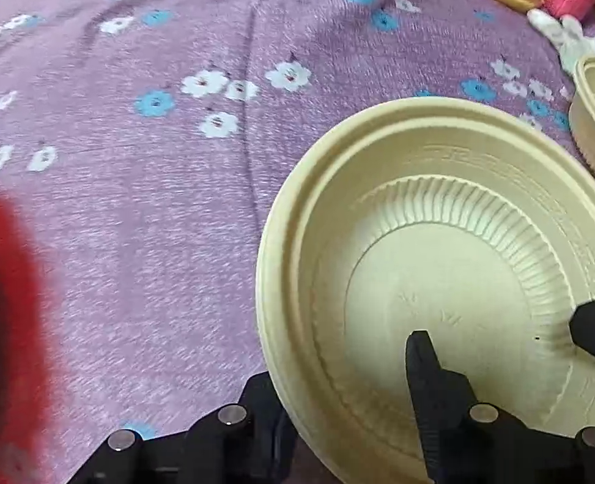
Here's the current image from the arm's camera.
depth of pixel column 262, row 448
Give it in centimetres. 7 cm, roughly.
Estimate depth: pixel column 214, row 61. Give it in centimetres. Somewhere near 21 cm.
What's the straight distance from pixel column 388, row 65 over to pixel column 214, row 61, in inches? About 4 in, straight-line.
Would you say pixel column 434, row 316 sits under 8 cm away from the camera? No
